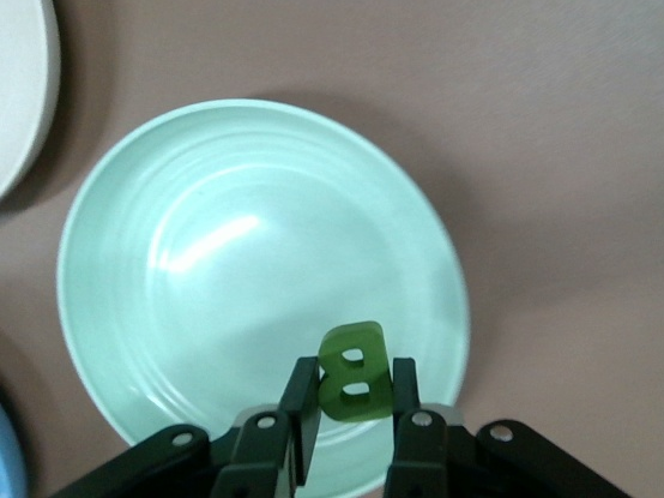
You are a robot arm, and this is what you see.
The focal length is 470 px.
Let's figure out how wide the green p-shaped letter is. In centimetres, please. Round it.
2 centimeters
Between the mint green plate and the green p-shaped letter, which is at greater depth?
the mint green plate
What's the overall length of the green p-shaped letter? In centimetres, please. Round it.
3 centimeters
